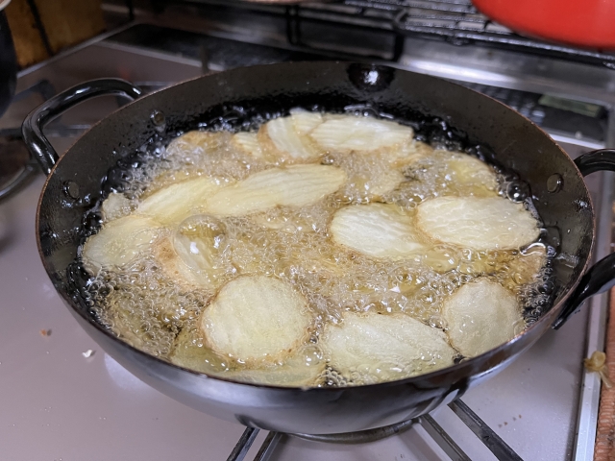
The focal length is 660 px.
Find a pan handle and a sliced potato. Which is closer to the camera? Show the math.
Pan handle: at (63, 106), depth ≈ 31.0 cm
Sliced potato: at (259, 376), depth ≈ 25.4 cm
Comparison: 25.4 < 31.0
Answer: sliced potato
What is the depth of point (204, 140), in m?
0.365
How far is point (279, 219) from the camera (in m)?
0.322
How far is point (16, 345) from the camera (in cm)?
32.0
